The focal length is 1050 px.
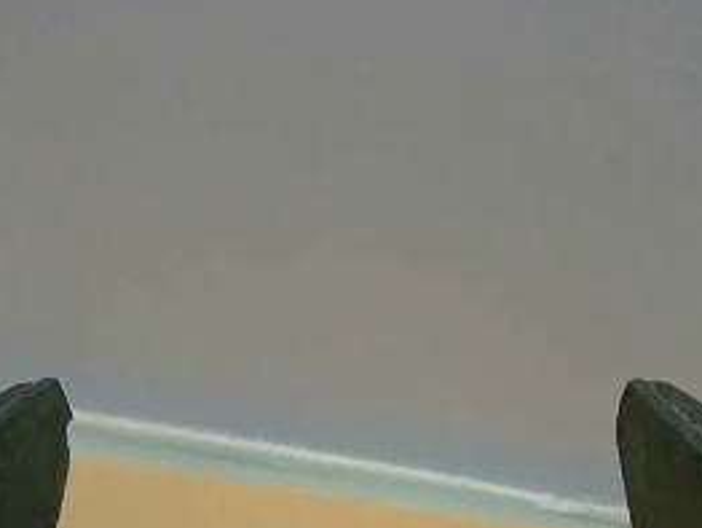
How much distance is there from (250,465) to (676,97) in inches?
14.14

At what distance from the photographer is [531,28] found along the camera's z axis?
0.545 m

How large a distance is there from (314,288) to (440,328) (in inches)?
3.45

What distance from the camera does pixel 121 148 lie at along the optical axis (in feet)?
1.890

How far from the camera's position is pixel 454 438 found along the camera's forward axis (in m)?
0.731

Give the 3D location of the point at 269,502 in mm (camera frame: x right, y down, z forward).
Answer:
(-53, 155, 681)

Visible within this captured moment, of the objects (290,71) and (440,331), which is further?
(440,331)

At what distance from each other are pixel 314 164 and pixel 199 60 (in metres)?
0.088

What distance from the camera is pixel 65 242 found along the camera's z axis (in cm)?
61.2

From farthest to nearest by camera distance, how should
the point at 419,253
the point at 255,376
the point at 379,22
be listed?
1. the point at 255,376
2. the point at 419,253
3. the point at 379,22

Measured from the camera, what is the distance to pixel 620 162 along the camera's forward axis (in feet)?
1.968

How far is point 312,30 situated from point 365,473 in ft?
1.073

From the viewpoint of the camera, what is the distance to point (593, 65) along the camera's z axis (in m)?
0.560

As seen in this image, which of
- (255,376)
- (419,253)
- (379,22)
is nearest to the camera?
(379,22)

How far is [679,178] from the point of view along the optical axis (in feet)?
1.997

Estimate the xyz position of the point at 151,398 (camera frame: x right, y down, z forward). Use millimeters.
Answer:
(-130, 88, 689)

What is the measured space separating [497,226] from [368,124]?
0.344ft

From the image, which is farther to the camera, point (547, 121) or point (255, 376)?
point (255, 376)

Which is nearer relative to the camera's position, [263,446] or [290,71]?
[290,71]

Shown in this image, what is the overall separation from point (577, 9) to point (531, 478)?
1.195ft

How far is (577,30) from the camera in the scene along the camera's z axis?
1.796 feet

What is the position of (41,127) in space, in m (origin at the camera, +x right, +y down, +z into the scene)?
(-0.165, -0.073, 0.565)

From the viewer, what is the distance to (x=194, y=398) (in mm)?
691
